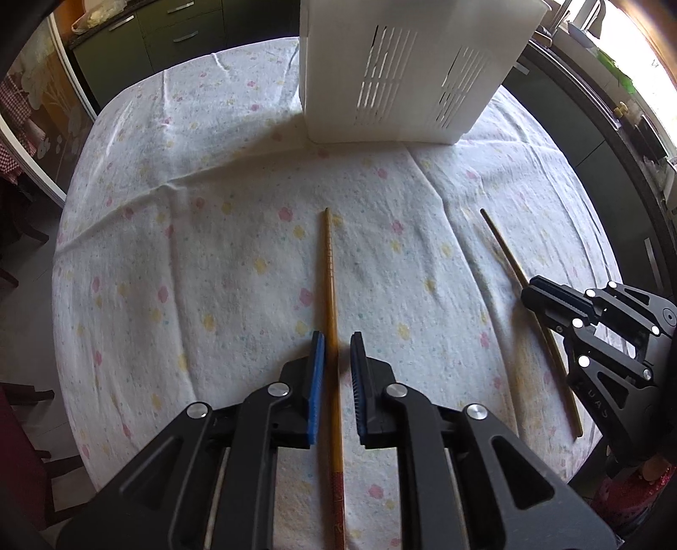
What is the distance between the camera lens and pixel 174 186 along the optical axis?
0.147 metres

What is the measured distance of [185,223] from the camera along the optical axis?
140 mm

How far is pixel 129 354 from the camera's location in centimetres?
11.2

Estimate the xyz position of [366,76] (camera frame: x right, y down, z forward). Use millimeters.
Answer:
(17, -115, 116)

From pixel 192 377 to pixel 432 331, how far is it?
13.4 centimetres

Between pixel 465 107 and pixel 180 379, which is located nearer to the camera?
pixel 180 379

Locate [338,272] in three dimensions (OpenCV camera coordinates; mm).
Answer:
(1, -3, 141)

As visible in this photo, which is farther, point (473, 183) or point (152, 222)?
point (473, 183)

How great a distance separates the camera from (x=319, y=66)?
107 mm

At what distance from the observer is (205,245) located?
0.451ft

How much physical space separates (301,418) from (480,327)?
0.406 feet

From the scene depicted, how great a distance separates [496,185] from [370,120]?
0.121 meters

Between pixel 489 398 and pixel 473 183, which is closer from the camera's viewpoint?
pixel 489 398

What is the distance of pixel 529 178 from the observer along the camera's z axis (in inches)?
7.73

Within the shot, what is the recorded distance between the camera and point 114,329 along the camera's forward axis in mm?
115

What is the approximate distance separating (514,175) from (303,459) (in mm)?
279

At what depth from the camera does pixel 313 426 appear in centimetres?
6.7

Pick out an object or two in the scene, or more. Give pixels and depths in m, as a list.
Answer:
- floral cloth (211, 254): 0.136 m
- lighter chopstick (329, 275): 0.140 m
